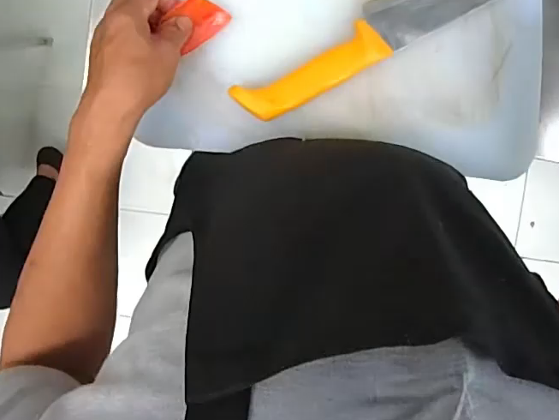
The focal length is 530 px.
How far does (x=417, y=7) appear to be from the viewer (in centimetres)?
44.3

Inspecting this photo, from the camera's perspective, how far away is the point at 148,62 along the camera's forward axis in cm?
37.5

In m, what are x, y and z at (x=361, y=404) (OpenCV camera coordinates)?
(0.032, 0.073, 0.188)

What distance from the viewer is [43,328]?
1.124 ft

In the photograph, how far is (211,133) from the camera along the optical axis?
472mm

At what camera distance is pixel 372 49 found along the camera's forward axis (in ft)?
1.422

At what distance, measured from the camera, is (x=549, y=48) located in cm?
48.1

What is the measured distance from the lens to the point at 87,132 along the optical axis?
0.367m

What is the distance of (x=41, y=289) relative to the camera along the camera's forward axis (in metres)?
0.353

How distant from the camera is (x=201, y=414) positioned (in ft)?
0.603
